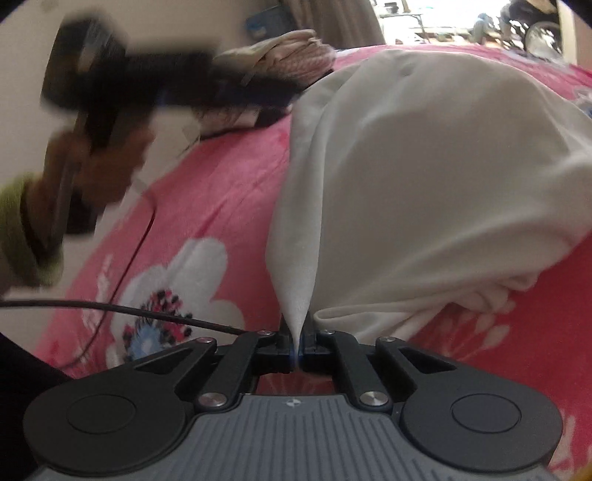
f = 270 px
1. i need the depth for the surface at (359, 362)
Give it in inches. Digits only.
3
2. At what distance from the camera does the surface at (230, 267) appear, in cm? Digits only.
25
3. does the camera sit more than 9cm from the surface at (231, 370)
no
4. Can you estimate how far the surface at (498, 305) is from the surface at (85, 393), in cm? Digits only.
21
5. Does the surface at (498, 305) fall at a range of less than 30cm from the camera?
yes
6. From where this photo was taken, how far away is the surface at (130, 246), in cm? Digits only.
38
